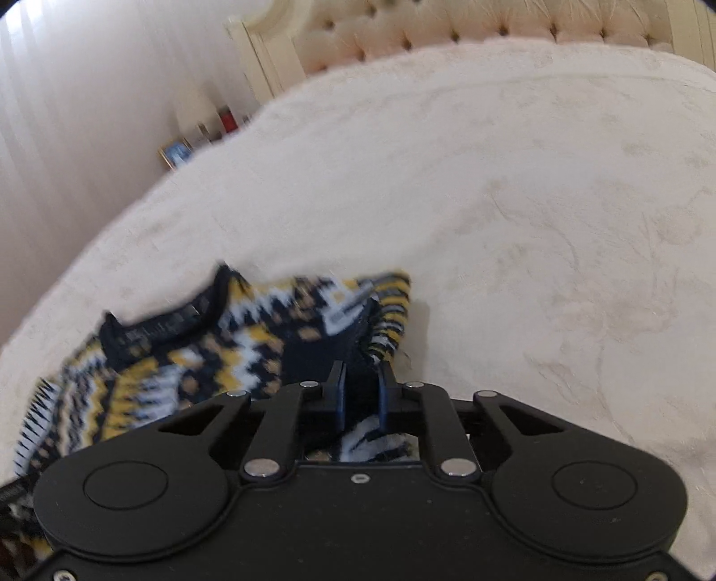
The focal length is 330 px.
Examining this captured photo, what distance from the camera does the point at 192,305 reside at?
25.6 cm

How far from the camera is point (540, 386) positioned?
13.4 centimetres

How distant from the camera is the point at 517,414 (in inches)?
3.09

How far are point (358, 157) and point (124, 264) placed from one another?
1.227 feet

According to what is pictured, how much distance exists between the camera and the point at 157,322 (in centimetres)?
25.9

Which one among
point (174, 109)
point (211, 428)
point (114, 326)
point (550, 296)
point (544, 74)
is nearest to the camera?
point (211, 428)

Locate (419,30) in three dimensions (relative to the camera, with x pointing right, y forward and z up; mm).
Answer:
(163, 728, 764)

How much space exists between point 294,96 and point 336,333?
77.5cm

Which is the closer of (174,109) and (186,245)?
(186,245)

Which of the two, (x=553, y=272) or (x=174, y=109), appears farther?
(x=174, y=109)

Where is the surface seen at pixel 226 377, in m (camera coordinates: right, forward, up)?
(-0.080, 0.179, -0.048)

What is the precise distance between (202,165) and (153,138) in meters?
0.88

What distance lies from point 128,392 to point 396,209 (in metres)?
0.27

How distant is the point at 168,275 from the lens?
32.2cm

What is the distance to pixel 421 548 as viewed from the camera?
0.04m

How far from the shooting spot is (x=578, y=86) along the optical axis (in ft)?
1.24

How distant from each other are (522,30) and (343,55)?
557mm

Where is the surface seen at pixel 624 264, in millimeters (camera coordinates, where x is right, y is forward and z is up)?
(165, 163, 19)

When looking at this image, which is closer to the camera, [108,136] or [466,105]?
[466,105]

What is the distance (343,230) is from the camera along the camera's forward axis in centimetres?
27.9

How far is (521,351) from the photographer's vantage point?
15.1 centimetres

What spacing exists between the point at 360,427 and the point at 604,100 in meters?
0.53

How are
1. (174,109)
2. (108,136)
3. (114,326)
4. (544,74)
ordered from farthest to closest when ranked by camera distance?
1. (174,109)
2. (108,136)
3. (544,74)
4. (114,326)
